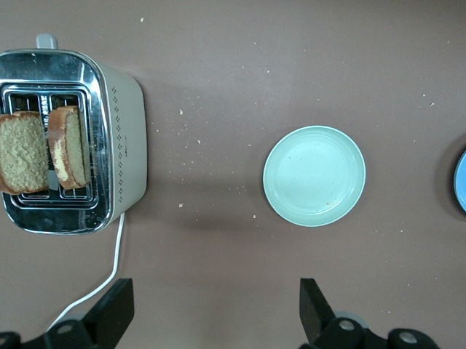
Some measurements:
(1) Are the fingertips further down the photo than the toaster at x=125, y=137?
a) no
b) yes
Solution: b
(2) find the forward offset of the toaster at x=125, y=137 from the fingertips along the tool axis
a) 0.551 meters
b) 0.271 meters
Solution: b
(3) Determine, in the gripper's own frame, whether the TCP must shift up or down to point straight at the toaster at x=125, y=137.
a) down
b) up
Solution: b
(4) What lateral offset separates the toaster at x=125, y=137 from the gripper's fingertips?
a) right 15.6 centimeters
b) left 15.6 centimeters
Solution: b
